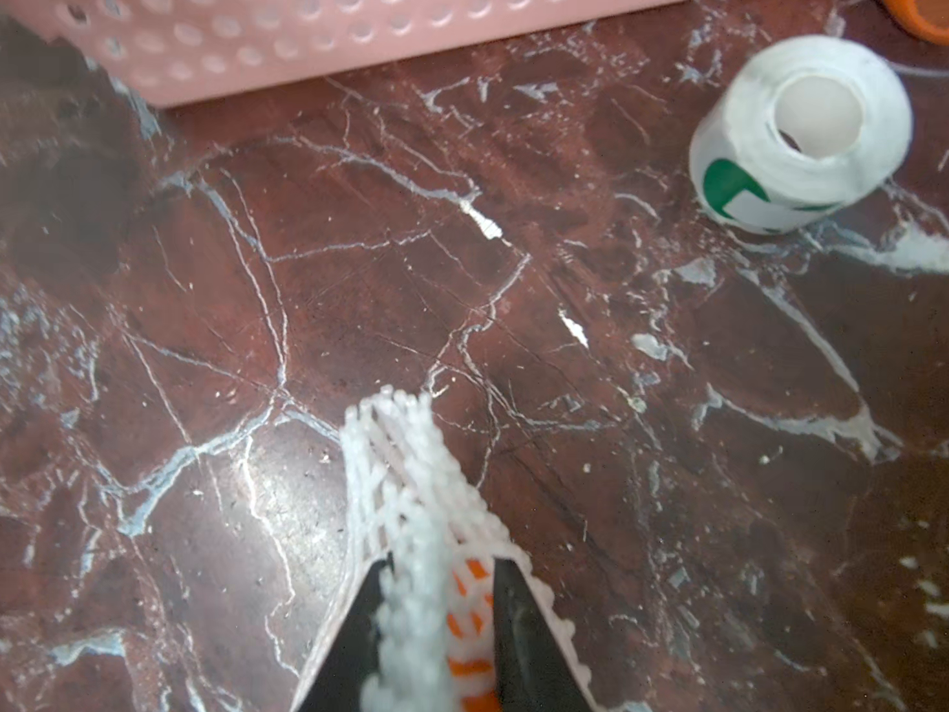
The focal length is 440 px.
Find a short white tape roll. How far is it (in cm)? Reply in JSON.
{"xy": [803, 137], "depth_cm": 14.2}
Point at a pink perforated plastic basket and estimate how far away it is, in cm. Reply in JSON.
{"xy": [196, 26], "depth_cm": 15.1}
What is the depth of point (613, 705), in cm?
14.7
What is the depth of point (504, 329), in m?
0.168
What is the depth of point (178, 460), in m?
0.175
